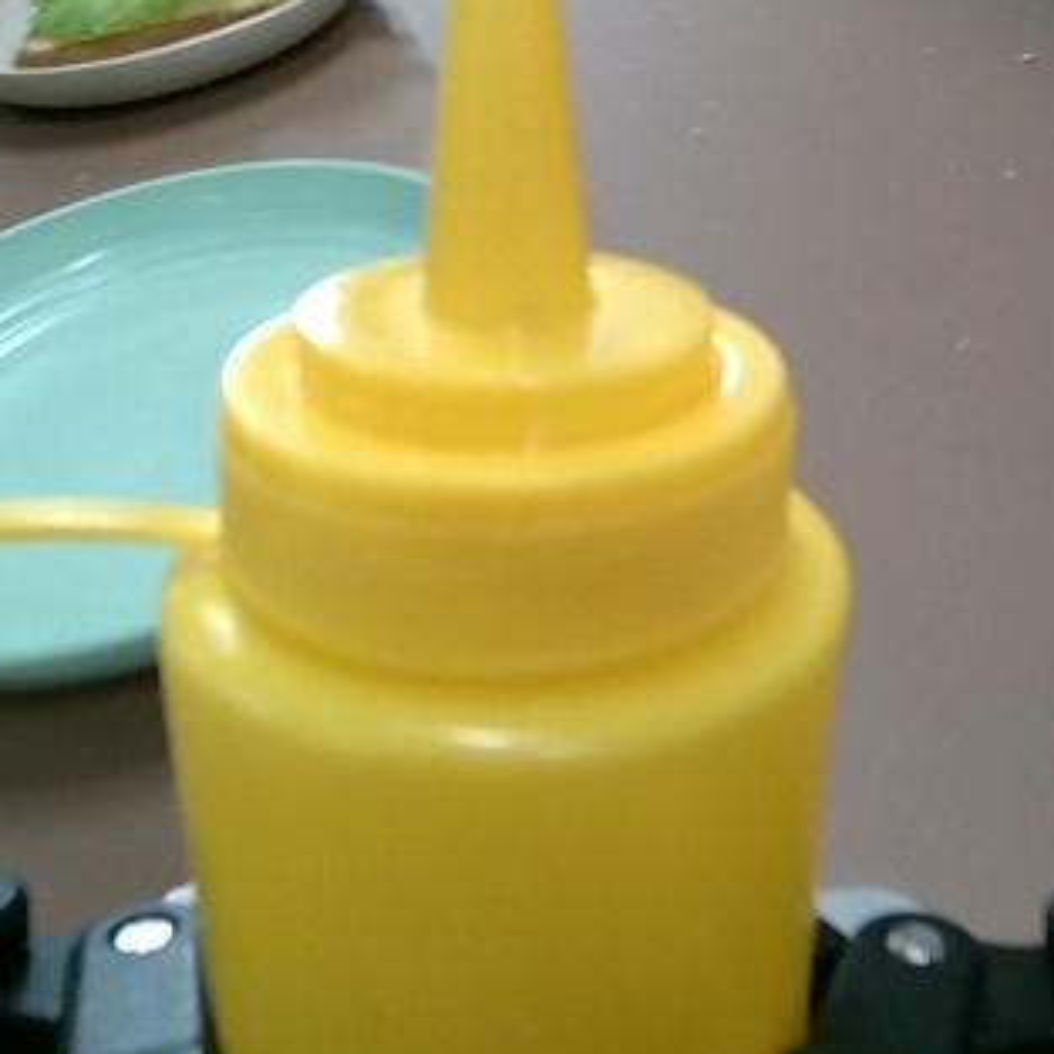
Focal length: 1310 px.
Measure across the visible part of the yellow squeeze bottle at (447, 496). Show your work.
Physical span ≈ 3.8 cm
Opposite edges: (223, 496), (799, 496)
Apparent span = 799 - 223 = 576 px
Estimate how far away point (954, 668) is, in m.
0.258
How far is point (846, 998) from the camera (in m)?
0.106
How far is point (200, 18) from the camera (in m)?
0.538
